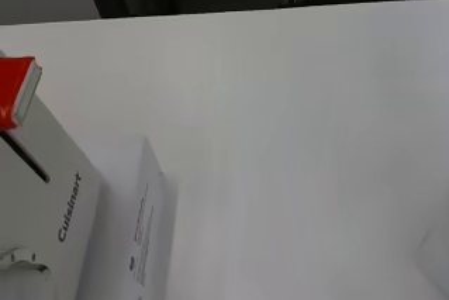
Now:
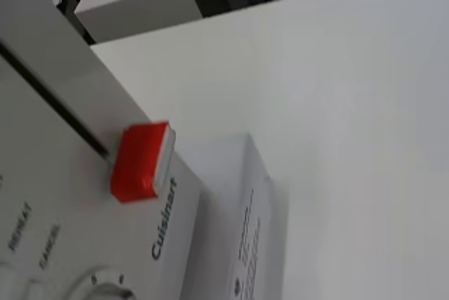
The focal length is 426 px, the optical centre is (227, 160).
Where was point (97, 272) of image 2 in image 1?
[14, 251]
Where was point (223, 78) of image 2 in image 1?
[122, 77]
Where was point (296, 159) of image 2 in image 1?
[185, 156]
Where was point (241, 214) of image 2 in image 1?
[137, 203]
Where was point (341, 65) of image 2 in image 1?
[226, 77]
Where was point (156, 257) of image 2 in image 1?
[62, 239]
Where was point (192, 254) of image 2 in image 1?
[92, 237]
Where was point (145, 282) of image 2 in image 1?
[54, 260]
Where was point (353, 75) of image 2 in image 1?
[235, 87]
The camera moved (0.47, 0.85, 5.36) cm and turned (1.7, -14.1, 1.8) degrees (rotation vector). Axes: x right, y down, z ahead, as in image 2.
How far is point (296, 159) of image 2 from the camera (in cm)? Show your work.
Same point in image 1: (185, 156)
Lens distortion: small
Corrected for the turn = (185, 156) rotated by (-1.7, 14.1, -1.8) degrees = (291, 168)
Parallax in y = 168 − 159 = 9 px, too small to triangulate
Depth ≈ 32.5 cm
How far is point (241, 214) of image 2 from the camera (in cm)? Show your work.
Same point in image 1: (137, 203)
Lens distortion: small
Corrected for the turn = (137, 203) rotated by (-1.7, 14.1, -1.8) degrees = (245, 216)
Parallax in x = 245 − 241 = 4 px, too small to triangulate
Depth ≈ 25.3 cm
